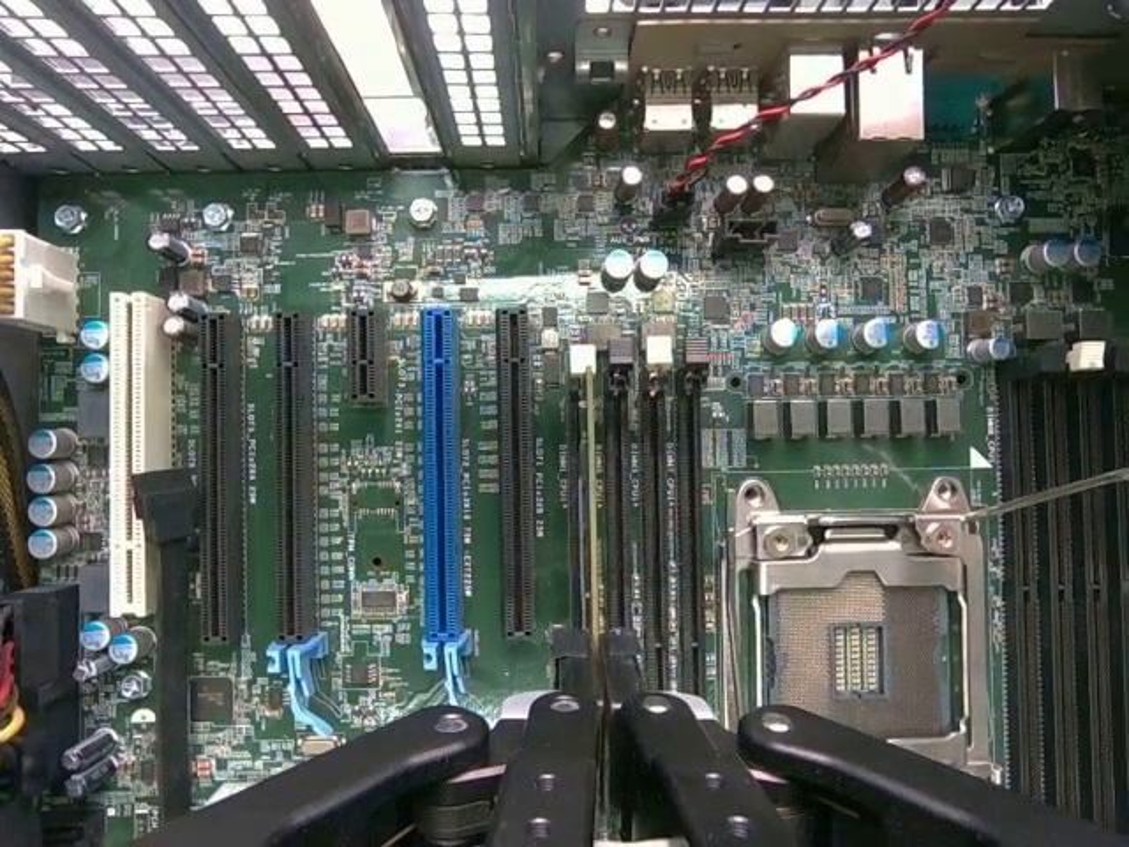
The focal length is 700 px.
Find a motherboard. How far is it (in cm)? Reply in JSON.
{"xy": [480, 413], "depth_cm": 19.8}
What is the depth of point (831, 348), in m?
0.193
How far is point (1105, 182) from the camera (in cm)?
20.4
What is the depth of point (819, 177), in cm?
19.9
